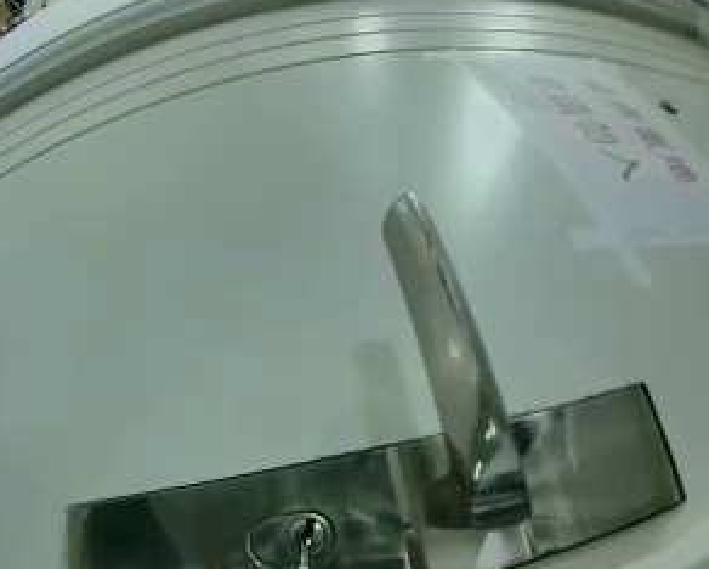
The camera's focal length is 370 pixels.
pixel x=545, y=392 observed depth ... 17 cm
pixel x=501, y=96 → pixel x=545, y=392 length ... 32 cm
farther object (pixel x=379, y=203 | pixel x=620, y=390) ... Pixel x=379, y=203
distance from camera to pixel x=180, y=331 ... 20 cm
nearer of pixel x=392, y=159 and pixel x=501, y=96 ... Pixel x=392, y=159
